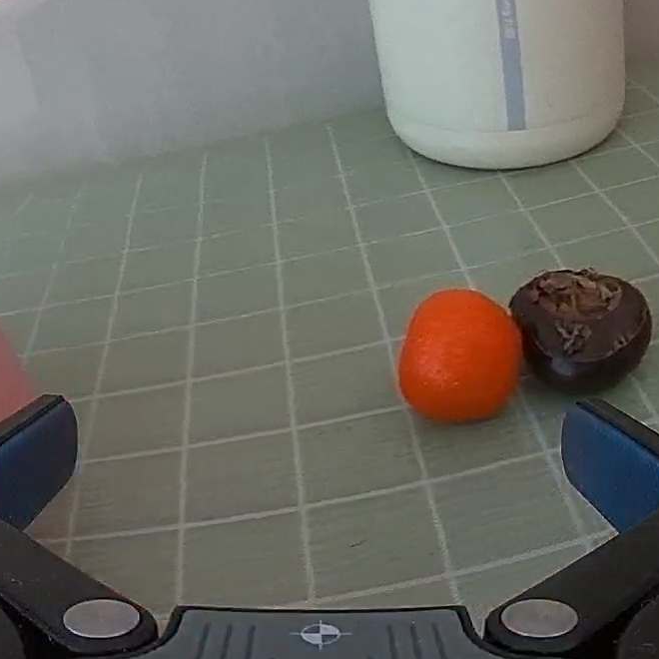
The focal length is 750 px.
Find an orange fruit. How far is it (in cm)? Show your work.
Position in the image: (462, 342)
Opposite edges: (447, 420), (476, 292)
Apparent size = √((476 - 447)² + (420 - 292)²) = 131 px
Actual size ≈ 3.9 cm
Depth = focal length × actual size / apparent size = 750 × 3.9 / 131 = 22.3 cm
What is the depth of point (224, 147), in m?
0.440
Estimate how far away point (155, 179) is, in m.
0.419
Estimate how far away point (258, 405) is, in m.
0.250
